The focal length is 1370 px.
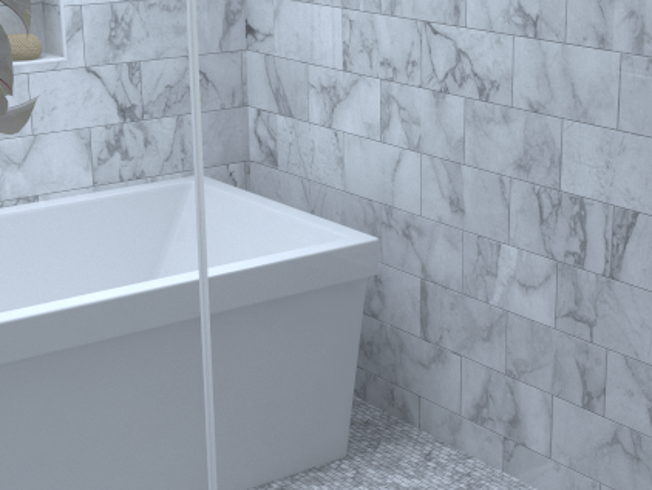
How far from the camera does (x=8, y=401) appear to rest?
13.2 ft

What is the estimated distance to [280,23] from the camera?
5.15 metres

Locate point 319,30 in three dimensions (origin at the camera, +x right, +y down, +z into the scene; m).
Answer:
(-0.02, -0.78, 5.01)

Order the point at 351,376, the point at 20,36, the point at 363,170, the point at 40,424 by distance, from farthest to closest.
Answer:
1. the point at 20,36
2. the point at 363,170
3. the point at 351,376
4. the point at 40,424

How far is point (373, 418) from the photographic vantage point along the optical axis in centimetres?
442

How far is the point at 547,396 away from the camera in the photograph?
13.3 ft

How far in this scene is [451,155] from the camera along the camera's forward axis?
4518 mm

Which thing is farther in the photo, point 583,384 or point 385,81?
point 385,81

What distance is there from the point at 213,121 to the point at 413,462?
1647mm

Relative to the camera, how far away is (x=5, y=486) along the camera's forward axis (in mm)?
3930

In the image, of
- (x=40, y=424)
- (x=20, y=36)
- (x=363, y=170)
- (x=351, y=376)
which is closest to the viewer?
(x=40, y=424)

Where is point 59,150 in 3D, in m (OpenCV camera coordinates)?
(-0.95, -0.34, 4.96)

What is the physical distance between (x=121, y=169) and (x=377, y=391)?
1.28 meters

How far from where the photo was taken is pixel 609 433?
394cm

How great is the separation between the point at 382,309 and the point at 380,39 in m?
0.98

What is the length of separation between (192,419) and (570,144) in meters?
1.45

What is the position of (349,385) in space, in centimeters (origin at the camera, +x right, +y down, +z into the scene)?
(8, 44, 425)

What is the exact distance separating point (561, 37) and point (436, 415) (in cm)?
129

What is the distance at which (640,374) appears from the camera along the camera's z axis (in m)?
3.95

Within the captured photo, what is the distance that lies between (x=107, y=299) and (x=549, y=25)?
1672 mm

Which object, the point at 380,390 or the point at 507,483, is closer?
the point at 507,483

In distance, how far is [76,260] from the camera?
4.83m

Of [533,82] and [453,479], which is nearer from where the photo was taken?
[453,479]
